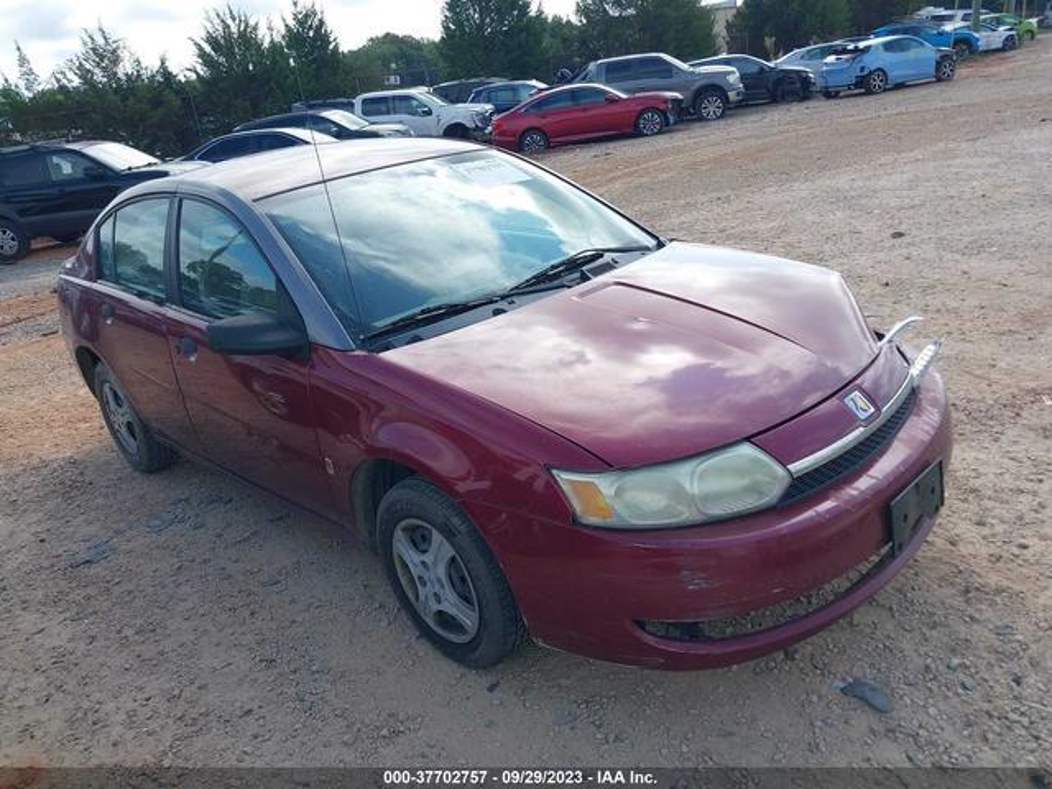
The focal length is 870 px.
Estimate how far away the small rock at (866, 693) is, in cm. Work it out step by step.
Opposite edges: (843, 683), (892, 709)
True span: about 16.7 cm
Apparent span = sqrt((892 - 843)^2 + (709 - 683)^2) = 55 px
Depth = focal length * true span / apparent span = 870 * 16.7 / 55 = 264.2 cm
